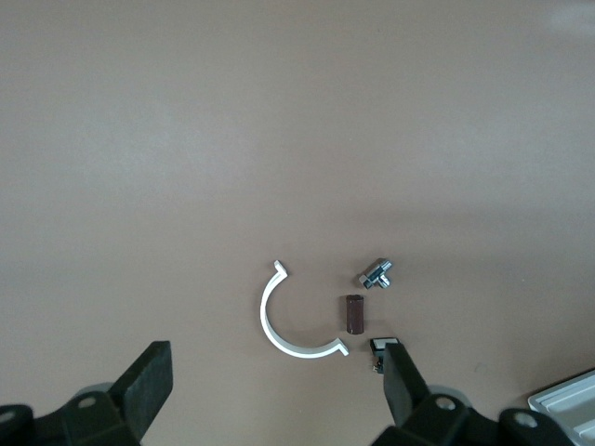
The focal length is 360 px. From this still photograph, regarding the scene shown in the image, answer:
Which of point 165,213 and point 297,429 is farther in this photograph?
point 297,429

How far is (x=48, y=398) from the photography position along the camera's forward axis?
626 mm

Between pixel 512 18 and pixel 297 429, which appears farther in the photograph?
pixel 297 429

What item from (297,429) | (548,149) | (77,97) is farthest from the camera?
(297,429)

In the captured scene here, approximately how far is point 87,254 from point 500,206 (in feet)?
2.296

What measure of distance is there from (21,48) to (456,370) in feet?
2.926

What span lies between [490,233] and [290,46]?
455mm

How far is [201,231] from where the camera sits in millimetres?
597

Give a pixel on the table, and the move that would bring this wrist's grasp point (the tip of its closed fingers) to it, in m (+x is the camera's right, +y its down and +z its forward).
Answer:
(275, 371), offset (-0.033, 0.192, 0.470)

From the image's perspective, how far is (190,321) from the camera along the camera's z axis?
0.617 m

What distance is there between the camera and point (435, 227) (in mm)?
611

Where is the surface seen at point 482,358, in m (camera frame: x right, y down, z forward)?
(0.330, 0.237, 0.646)

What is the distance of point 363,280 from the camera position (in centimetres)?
60.5

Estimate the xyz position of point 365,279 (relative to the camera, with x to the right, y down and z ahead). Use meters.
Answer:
(0.109, 0.087, 0.602)

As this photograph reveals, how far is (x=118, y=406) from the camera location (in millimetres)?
114

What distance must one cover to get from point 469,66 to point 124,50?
547 millimetres

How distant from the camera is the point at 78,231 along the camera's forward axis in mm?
590

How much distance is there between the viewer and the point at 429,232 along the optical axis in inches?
24.09
